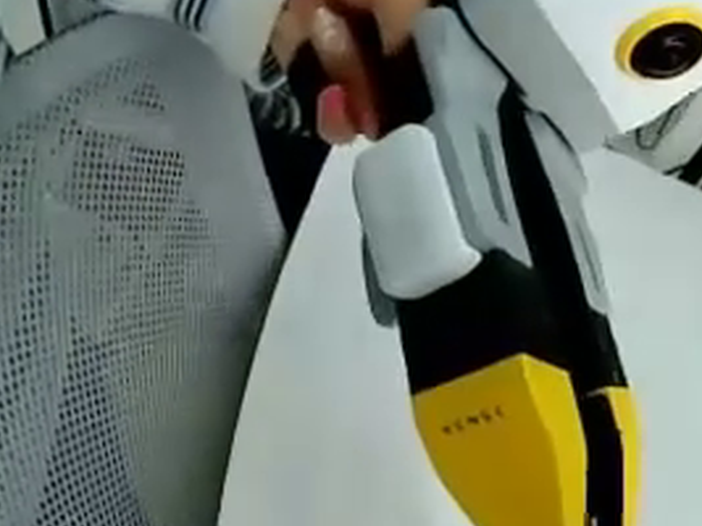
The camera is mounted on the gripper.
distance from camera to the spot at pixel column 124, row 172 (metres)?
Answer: 0.222 meters
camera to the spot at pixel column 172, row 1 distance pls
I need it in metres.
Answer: 0.167 meters
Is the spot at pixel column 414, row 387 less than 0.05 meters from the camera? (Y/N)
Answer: N
